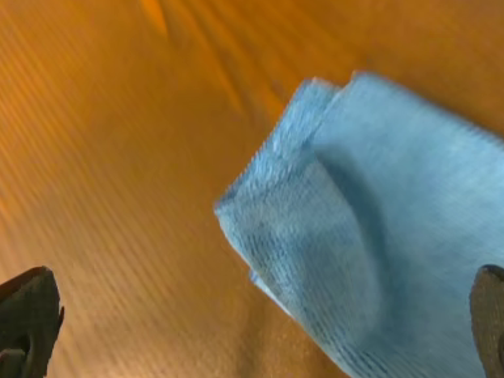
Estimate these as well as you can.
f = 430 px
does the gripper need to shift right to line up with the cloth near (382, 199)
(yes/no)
yes

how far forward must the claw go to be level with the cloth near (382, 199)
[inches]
3 inches

